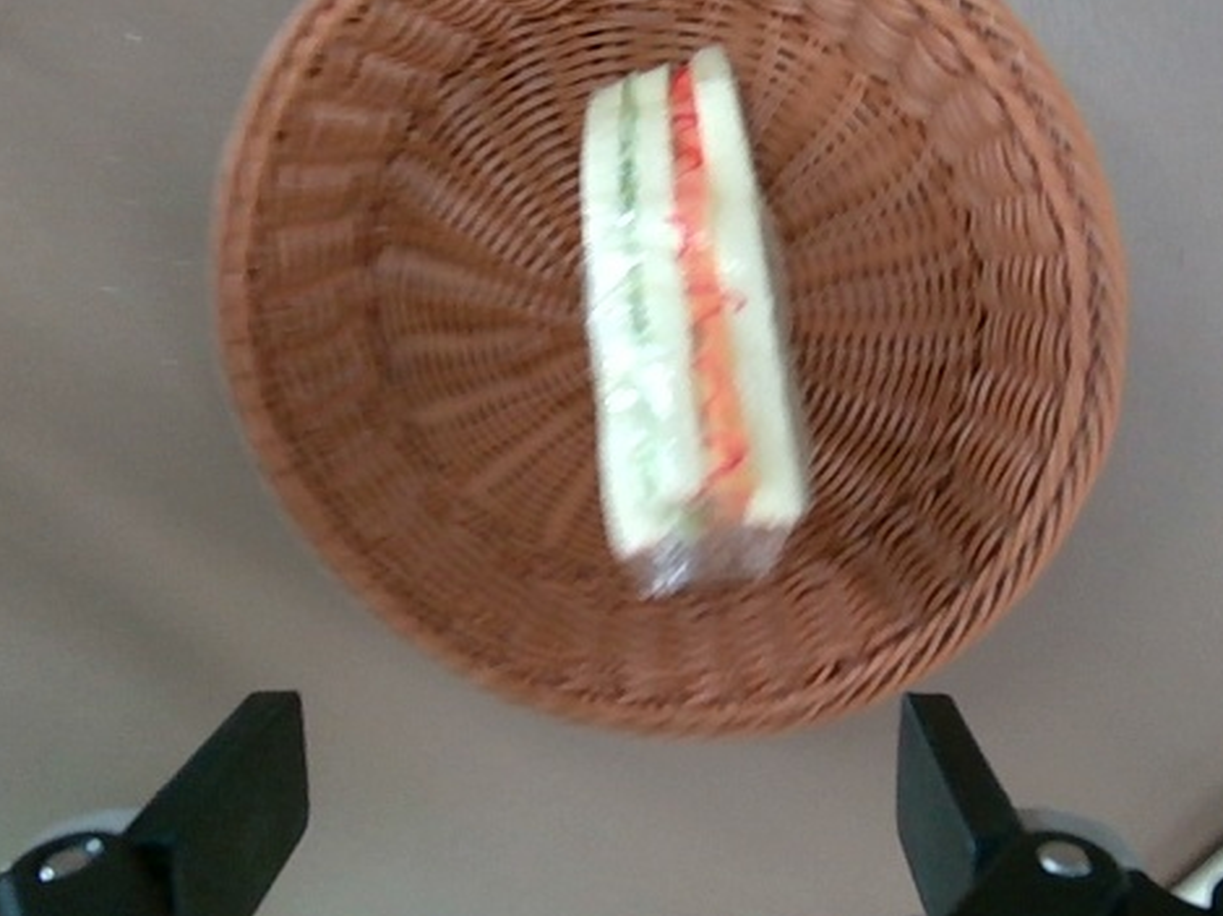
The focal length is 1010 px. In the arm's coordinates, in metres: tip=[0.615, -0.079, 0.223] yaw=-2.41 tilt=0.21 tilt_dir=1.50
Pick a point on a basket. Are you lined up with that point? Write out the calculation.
Basket: at (368, 267)
Going straight down, the gripper lands at: (693, 470)
Offset right in the image: about -0.134 m
Offset up in the image: about 0.029 m
Image right, in the arm's axes = (cos(yaw), sin(yaw)) = (cos(-2.41), sin(-2.41)) = (-0.744, -0.668)
Image up, in the arm's axes = (-sin(yaw), cos(yaw)) = (0.668, -0.744)
Move = offset right * image right + offset up * image up = -0.134 * (-0.744, -0.668) + 0.029 * (0.668, -0.744) = (0.119, 0.068) m
Target = tip + move = (0.615, -0.079) + (0.119, 0.068) = (0.734, -0.011) m
Distance to move = sqrt(0.119^2 + 0.068^2) = 0.137 m
Lined up (within 0.02 m)? 0.137 >= 0.02, so no
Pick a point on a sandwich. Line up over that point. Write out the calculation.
Sandwich: at (684, 332)
Going straight down, the gripper lands at: (693, 470)
Offset right in the image: about -0.005 m
Offset up in the image: about 0.029 m
Image right, in the arm's axes = (cos(yaw), sin(yaw)) = (cos(-2.41), sin(-2.41)) = (-0.744, -0.668)
Image up, in the arm's axes = (-sin(yaw), cos(yaw)) = (0.668, -0.744)
Move = offset right * image right + offset up * image up = -0.005 * (-0.744, -0.668) + 0.029 * (0.668, -0.744) = (0.023, -0.018) m
Target = tip + move = (0.615, -0.079) + (0.023, -0.018) = (0.638, -0.097) m
Distance to move = sqrt(0.023^2 + (-0.018)^2) = 0.029 m
Lined up to begin with (within 0.02 m)? 0.029 >= 0.02, so no
